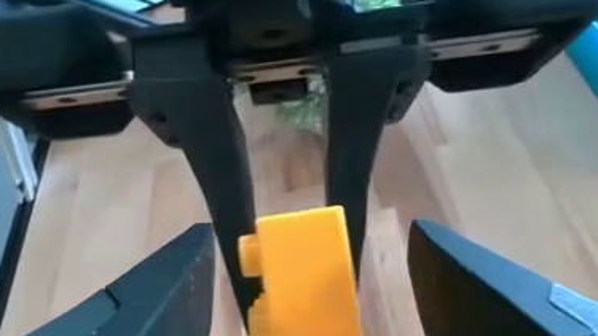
> In this image, how far are the gripper's fingertips from the orange block @ (x=295, y=253)?
approx 0.7 cm
